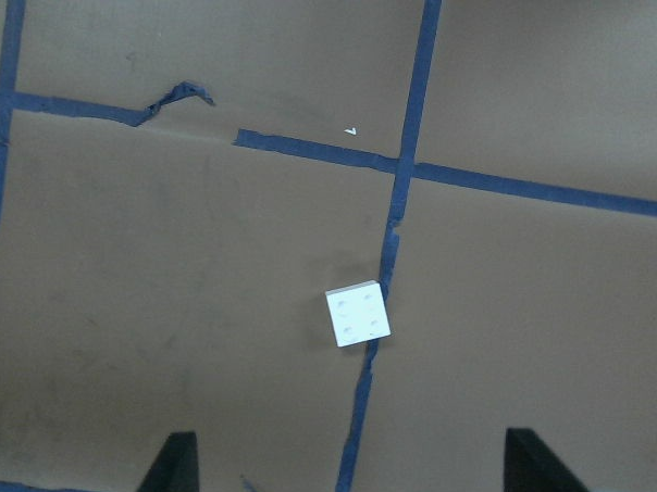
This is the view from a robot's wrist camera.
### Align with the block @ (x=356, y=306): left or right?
Looks like right.

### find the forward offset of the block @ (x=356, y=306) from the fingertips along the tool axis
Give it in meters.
0.137 meters along the approach axis.

